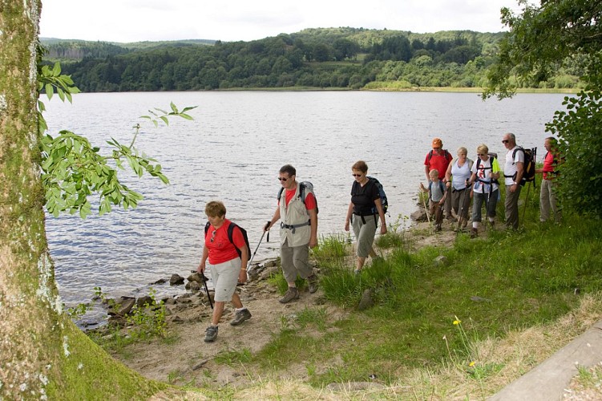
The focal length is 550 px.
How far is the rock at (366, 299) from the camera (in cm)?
896.1
